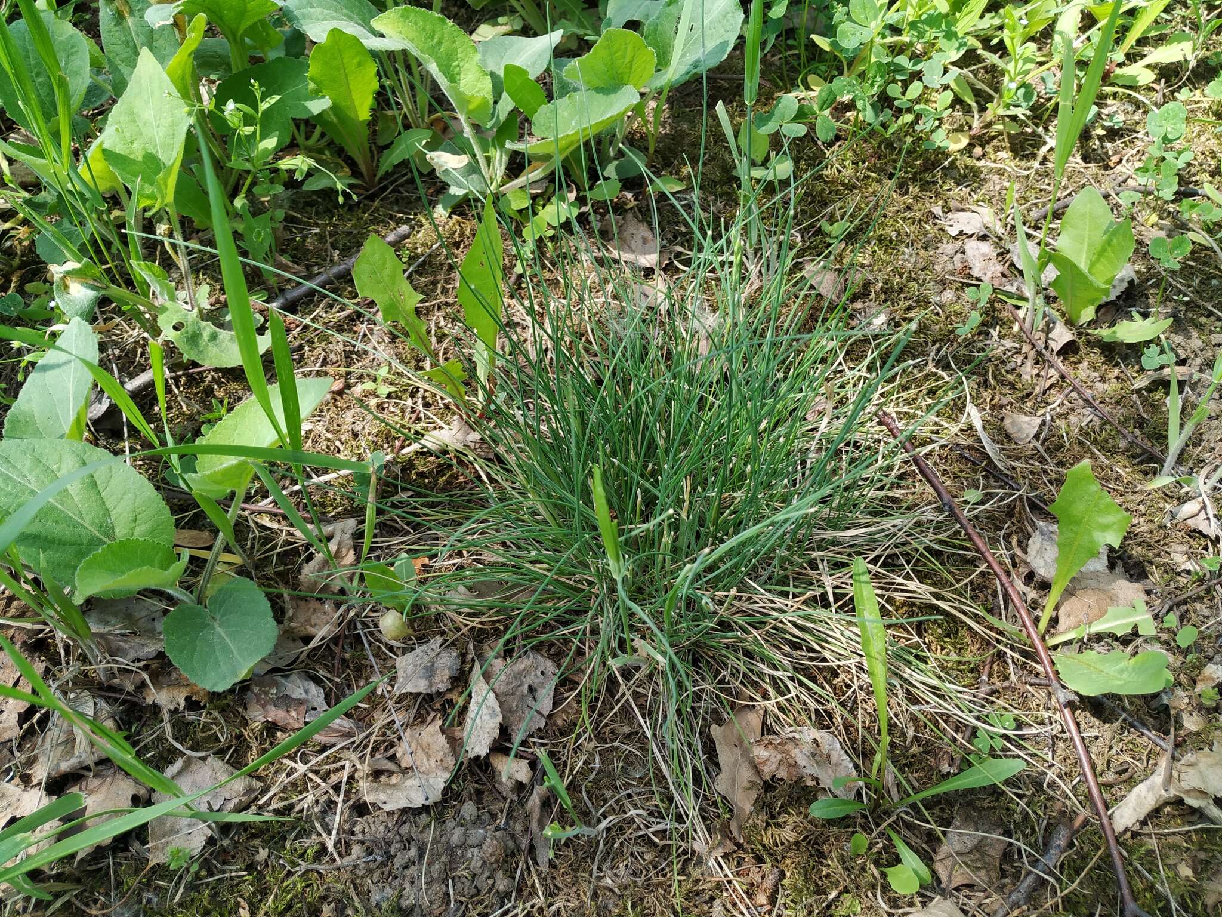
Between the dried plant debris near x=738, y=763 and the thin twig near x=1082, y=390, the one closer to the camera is the dried plant debris.
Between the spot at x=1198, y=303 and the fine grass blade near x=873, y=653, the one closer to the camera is the fine grass blade near x=873, y=653.
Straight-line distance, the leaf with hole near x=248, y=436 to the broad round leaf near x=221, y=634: 7.7 centimetres.
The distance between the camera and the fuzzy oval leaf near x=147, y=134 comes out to 48.2 centimetres.
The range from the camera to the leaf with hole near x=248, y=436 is 42.1 centimetres.
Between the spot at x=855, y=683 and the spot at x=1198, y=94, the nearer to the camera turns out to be the spot at x=855, y=683.
